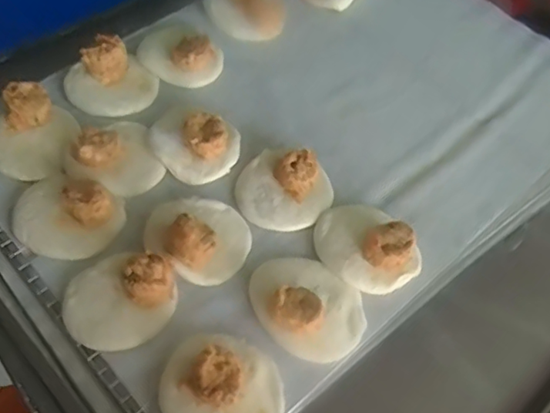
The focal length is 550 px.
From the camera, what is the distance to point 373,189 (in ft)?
1.70

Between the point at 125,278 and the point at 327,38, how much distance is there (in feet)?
1.17

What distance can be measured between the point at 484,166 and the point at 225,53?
0.28 metres

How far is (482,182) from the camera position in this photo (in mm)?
545

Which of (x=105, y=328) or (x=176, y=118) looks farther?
(x=176, y=118)

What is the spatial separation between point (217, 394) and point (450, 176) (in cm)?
30.8

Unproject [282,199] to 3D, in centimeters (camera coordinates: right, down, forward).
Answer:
(0.6, -0.5, 49.3)

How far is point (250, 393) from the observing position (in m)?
0.39

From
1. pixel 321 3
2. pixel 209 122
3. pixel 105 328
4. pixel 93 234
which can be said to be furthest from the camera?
pixel 321 3

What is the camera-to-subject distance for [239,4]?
0.62m

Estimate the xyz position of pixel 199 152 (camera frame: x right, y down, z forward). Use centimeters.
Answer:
(-6.7, -4.7, 49.4)

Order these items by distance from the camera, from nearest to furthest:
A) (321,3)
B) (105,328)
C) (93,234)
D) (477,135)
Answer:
(105,328)
(93,234)
(477,135)
(321,3)

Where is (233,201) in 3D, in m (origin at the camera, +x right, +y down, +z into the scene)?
(-0.037, -0.004, 0.491)

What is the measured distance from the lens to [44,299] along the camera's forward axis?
0.42 m

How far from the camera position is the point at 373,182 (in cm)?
52.2

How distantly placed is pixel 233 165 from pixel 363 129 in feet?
0.46

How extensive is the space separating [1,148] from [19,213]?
0.07 metres

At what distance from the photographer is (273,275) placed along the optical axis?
453mm

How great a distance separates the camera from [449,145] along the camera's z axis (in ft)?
1.84

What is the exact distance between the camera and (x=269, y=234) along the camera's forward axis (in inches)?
18.90

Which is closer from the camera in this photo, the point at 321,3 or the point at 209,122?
the point at 209,122

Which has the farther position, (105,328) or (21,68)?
(21,68)

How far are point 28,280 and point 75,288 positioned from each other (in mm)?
42
